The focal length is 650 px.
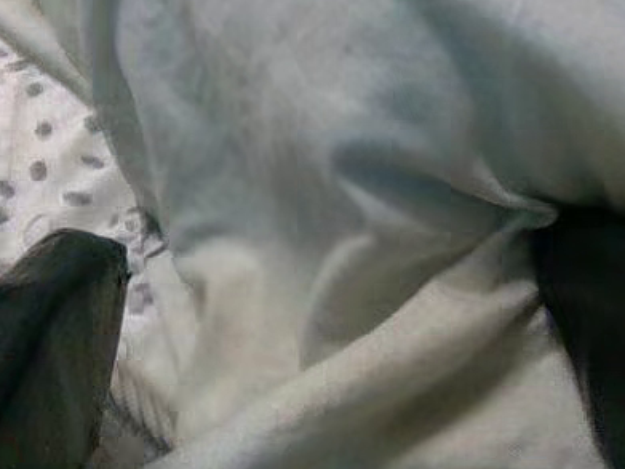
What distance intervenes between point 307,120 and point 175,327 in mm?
108

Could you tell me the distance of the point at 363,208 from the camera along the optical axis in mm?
97

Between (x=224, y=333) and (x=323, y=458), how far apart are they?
0.055m

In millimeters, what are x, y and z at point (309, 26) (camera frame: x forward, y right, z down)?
(99, -1, -32)

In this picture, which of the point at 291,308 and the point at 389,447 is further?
the point at 291,308

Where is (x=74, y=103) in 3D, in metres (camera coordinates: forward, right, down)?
(0.237, -0.088, -0.048)

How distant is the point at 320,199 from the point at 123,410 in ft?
0.332

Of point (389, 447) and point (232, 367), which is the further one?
point (232, 367)

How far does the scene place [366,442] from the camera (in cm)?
9.2

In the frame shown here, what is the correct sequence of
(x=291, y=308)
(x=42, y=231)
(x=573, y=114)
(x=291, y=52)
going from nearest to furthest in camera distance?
(x=573, y=114) → (x=291, y=52) → (x=291, y=308) → (x=42, y=231)

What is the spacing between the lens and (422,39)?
0.087 meters

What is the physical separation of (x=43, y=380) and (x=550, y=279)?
0.069 metres

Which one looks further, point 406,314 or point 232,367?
point 232,367

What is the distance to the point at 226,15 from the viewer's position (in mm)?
116

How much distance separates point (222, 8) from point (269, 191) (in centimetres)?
3.4

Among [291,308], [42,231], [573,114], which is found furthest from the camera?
[42,231]

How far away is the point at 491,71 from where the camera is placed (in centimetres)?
8.4

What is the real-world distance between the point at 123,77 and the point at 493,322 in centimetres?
12.6

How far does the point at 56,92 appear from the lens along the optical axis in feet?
0.783

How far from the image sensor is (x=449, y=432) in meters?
0.094

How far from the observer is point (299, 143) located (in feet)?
0.339

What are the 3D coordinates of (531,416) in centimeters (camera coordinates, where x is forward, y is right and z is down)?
(9.2, 3.0, 2.5)

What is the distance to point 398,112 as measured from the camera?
0.091 metres
